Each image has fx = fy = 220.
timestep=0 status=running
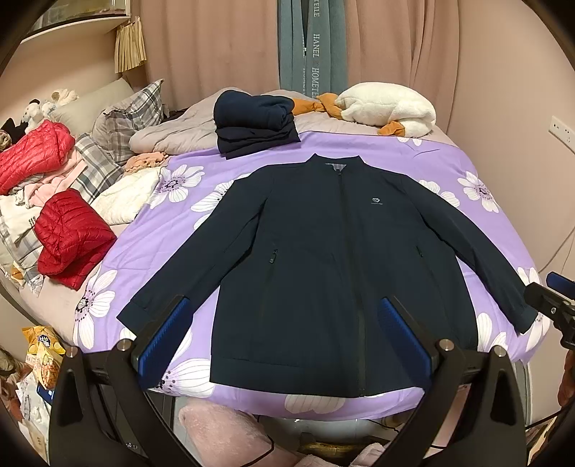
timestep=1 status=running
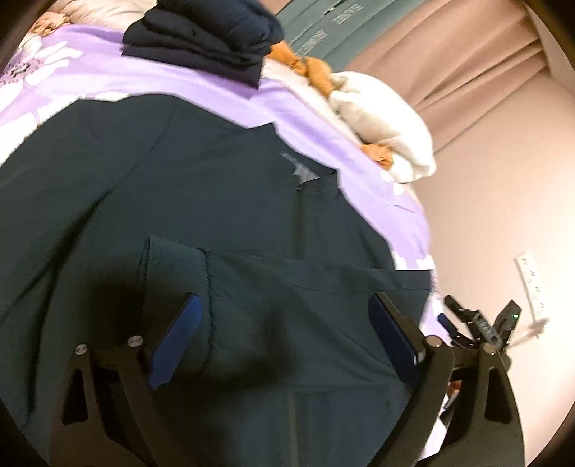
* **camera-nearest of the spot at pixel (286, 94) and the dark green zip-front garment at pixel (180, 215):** The dark green zip-front garment at pixel (180, 215)
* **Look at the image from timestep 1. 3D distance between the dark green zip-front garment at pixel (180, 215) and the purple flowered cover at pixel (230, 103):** 27.1 cm
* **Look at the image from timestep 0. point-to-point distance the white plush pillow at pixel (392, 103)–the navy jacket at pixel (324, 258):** 77.5 cm
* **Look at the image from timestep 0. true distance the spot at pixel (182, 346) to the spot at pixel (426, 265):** 49.7 cm
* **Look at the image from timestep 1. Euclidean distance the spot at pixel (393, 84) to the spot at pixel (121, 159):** 131.4 cm
